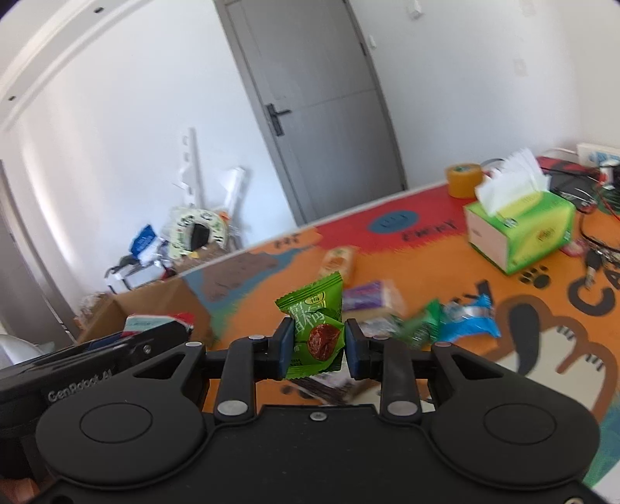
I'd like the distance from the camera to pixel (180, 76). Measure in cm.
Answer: 150.8 centimetres
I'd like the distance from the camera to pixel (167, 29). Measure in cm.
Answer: 132.6 centimetres
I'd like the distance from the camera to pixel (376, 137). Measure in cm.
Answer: 184.2 centimetres
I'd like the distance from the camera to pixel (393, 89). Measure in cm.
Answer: 150.9 centimetres
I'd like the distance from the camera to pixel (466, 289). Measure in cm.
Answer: 29.7 centimetres
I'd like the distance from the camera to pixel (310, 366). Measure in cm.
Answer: 12.7 centimetres
